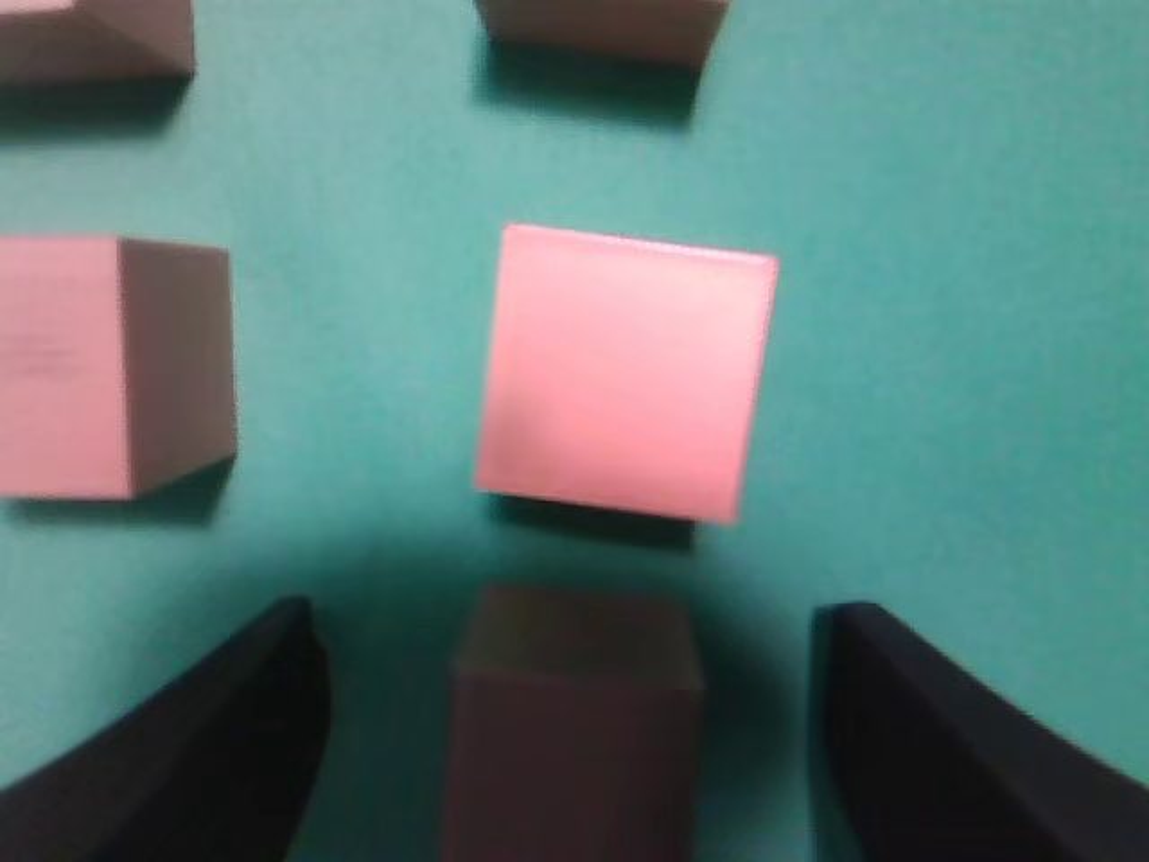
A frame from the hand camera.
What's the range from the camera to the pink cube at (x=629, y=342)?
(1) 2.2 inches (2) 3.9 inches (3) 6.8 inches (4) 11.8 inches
2
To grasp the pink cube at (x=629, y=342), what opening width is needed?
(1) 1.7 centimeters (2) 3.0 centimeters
2
